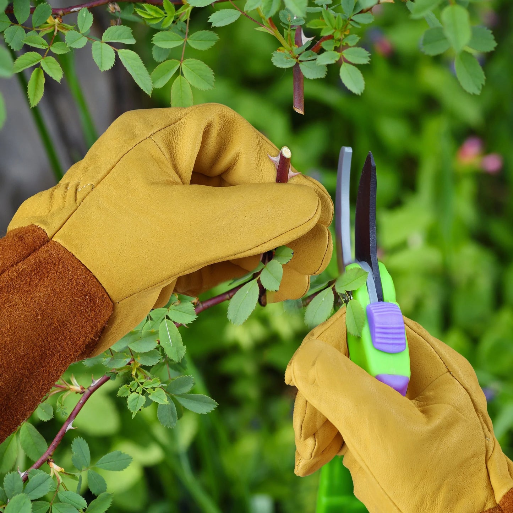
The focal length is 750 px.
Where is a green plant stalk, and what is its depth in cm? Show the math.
Pixel: (41, 128)
Opposite edges: (9, 47), (59, 179)
Size in the image = sqrt((59 - 9)^2 + (179 - 47)^2) = 141 px
Physical size: about 10.7 cm
Depth = focal length * physical size / size in the image = 750 * 10.7 / 141 = 56.9 cm
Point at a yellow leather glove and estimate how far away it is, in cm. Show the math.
Pixel: (180, 211)
Opposite edges: (11, 221), (331, 203)
Size in the image = sqrt((331 - 11)^2 + (221 - 203)^2) = 321 px
Physical size: about 15.7 cm
Depth = focal length * physical size / size in the image = 750 * 15.7 / 321 = 36.7 cm
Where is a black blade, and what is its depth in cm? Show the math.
Pixel: (367, 222)
Opposite edges: (369, 152), (378, 300)
Size in the image = sqrt((378 - 369)^2 + (300 - 152)^2) = 148 px
Physical size: about 7.6 cm
Depth = focal length * physical size / size in the image = 750 * 7.6 / 148 = 38.5 cm
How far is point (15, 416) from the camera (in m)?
0.35
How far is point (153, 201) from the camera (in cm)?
36.0
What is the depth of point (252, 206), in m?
0.36
